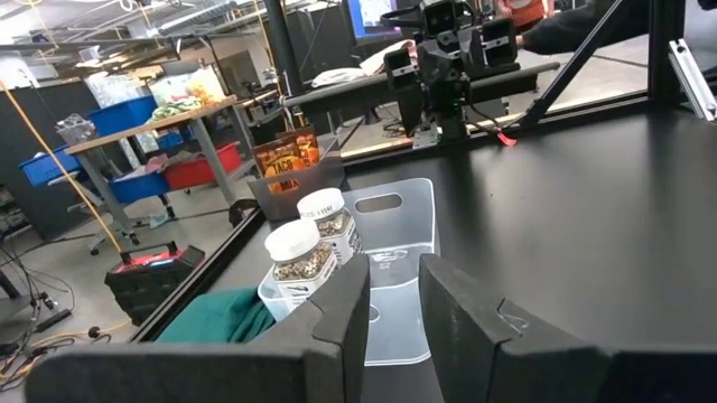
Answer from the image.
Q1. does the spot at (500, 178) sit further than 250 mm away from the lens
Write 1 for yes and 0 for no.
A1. 1

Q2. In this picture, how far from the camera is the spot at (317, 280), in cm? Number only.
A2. 29.1

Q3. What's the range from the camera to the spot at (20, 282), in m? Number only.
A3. 2.988

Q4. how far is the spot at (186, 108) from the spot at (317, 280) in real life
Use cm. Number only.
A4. 314.7

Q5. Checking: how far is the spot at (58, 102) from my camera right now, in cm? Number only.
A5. 427.0

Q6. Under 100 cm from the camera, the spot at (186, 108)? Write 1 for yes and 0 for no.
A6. 0

